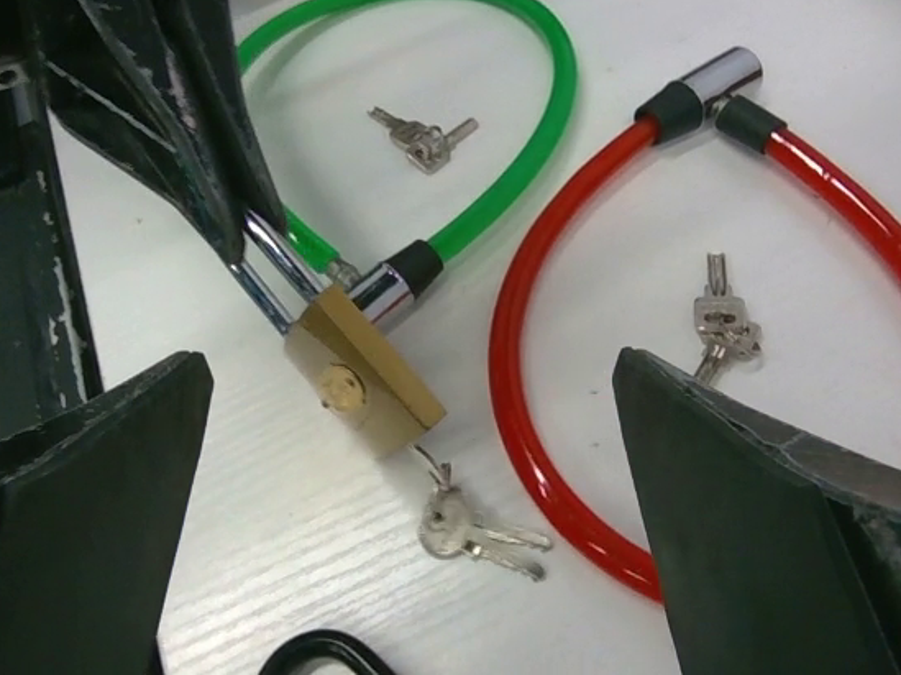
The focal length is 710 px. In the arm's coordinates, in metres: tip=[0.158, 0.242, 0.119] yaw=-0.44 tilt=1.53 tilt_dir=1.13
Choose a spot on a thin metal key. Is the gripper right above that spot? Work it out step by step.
Thin metal key: at (429, 145)
Spot straight below the gripper: (459, 532)
Gap right in the image ~ -0.007 m
Gap up in the image ~ 0.184 m
Image right, in the arm's axes = (cos(yaw), sin(yaw)) = (cos(-0.44), sin(-0.44)) = (0.905, -0.426)
Image up, in the arm's axes = (-sin(yaw), cos(yaw)) = (0.426, 0.905)
Move = gap right * image right + gap up * image up = -0.007 * (0.905, -0.426) + 0.184 * (0.426, 0.905) = (0.072, 0.170) m
Target = tip + move = (0.158, 0.242) + (0.072, 0.170) = (0.230, 0.412) m
Distance to move = sqrt(0.072**2 + 0.170**2) = 0.185 m
Lined up (within 0.02 m)? 0.185 >= 0.02, so no
